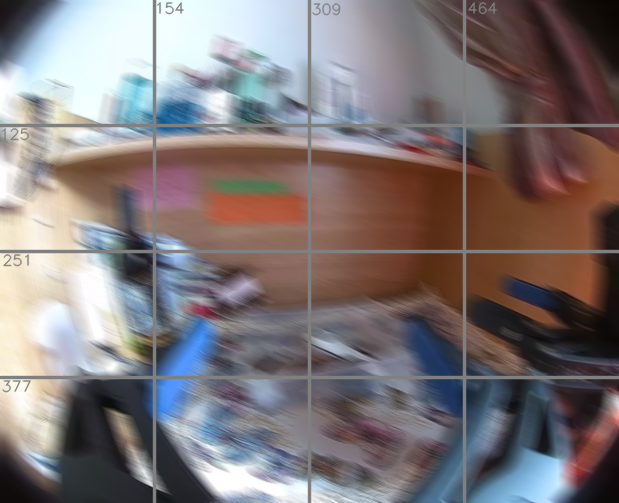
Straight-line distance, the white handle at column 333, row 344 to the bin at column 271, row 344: 116 mm.
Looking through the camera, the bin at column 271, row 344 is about 405 mm away.
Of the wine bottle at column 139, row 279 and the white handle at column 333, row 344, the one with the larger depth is the white handle.
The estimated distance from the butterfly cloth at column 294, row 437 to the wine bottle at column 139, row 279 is 294 mm.
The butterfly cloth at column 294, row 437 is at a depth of 222 mm.
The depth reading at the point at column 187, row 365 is 81 mm.
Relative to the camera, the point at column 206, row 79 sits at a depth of 244 mm.
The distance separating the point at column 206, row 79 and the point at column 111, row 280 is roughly 345 mm.
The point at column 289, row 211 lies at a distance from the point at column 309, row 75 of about 325 mm.
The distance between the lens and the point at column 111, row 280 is 287 mm.
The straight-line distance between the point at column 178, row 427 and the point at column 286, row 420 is 141 mm.
